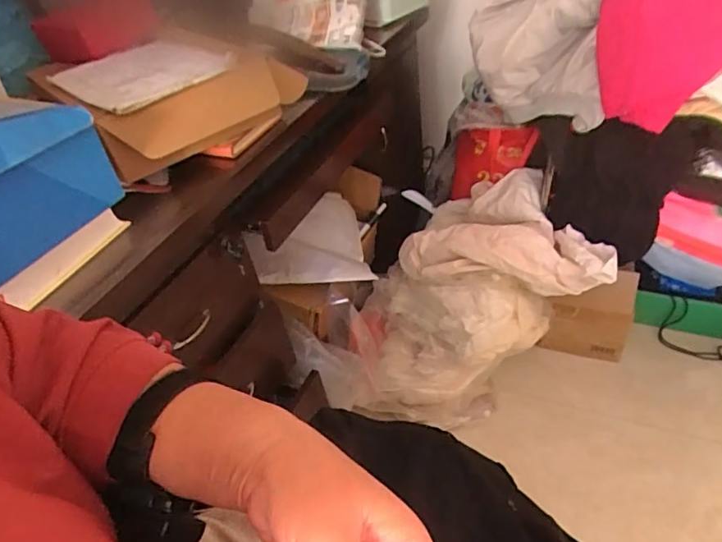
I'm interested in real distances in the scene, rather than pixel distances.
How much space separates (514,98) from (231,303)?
813mm

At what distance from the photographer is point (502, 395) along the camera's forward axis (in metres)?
1.284

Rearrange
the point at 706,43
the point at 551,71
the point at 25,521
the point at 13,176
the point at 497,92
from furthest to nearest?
the point at 497,92, the point at 551,71, the point at 706,43, the point at 13,176, the point at 25,521

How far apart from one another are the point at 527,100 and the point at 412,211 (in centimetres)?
48.4

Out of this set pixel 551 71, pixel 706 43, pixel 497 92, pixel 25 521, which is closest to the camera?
pixel 25 521

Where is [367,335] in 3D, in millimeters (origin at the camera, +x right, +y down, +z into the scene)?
(17, 152, 1180)

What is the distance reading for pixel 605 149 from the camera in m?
1.056

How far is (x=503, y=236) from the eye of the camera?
1095 millimetres

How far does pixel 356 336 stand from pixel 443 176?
582mm

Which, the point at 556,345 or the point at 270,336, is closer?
the point at 270,336

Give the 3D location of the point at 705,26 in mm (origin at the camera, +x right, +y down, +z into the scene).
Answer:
(644, -456, 895)

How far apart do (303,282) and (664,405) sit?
94.4 centimetres

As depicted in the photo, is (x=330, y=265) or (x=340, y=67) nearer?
(x=340, y=67)

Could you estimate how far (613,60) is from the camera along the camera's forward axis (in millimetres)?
985

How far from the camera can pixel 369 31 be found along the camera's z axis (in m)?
1.357

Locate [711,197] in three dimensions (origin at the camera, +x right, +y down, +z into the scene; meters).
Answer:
(0.730, -0.153, 0.994)

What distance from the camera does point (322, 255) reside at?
119.3 cm

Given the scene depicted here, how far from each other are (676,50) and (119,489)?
1115 mm

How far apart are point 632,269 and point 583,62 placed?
49.7 centimetres

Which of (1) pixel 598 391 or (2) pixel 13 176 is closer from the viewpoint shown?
(2) pixel 13 176

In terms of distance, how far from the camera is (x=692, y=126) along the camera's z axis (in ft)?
3.099

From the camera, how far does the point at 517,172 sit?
1294mm

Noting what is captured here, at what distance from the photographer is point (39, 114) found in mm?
526
